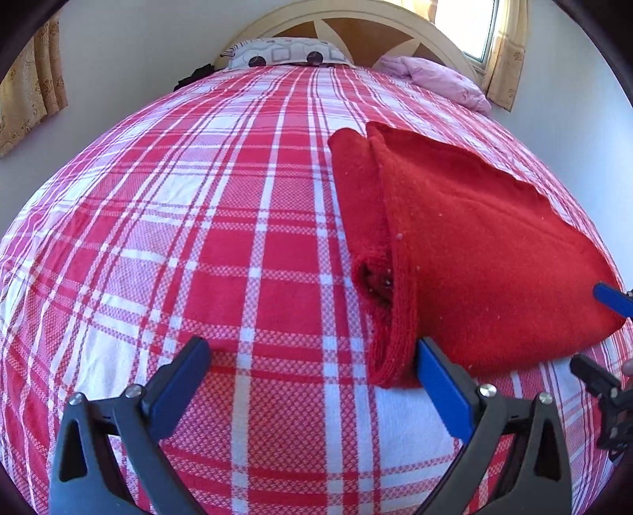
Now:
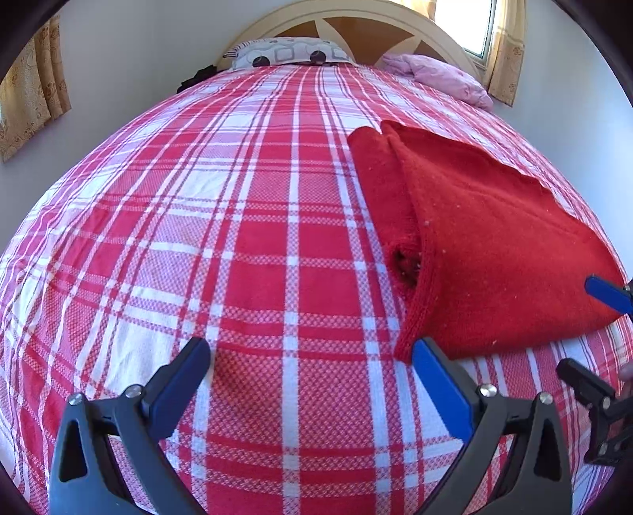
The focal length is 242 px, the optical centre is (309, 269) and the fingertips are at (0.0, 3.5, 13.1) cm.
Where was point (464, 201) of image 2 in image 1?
[449, 209]
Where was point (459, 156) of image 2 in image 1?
[449, 160]
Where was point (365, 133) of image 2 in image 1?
[346, 135]
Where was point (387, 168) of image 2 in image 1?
[364, 173]
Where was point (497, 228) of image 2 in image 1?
[485, 239]
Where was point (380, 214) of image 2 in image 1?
[352, 224]
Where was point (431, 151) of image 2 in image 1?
[418, 155]
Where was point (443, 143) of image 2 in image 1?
[432, 146]
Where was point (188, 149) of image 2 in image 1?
[169, 152]
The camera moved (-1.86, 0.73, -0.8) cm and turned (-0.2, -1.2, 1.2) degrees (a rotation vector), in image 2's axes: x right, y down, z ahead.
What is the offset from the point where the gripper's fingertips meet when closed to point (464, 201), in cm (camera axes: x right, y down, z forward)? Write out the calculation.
Same point in image 1: (449, 209)
Lens distortion: too large to triangulate
Depth ≈ 16.2 cm
Right of the camera ≈ 12.6 cm
Down from the camera ≈ -5.6 cm
From the fingertips = (right, down, depth) − fingertips = (12.6, -5.6, 16.2) − (0.0, 3.5, 13.1) = (12.6, -9.1, 3.1) cm
Would the fingertips close on that exact spot? no
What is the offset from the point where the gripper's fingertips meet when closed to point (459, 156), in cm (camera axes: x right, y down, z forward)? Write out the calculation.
Same point in image 1: (449, 160)
Lens distortion: too large to triangulate
Depth ≈ 22.3 cm
Right of the camera ≈ 17.7 cm
Down from the camera ≈ -13.3 cm
From the fingertips = (right, down, depth) − fingertips = (17.7, -13.3, 22.3) − (0.0, 3.5, 13.1) = (17.7, -16.8, 9.2) cm
Would the fingertips close on that exact spot? no
